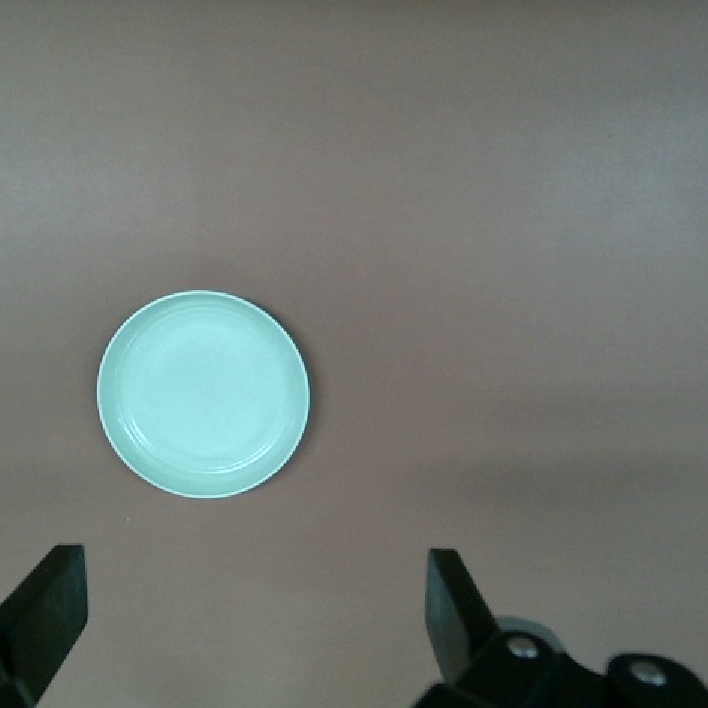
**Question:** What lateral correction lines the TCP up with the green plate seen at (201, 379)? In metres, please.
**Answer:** It's 0.081m to the left.

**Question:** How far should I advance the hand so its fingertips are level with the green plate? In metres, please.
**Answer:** Roughly 0.398m ahead of the tips.

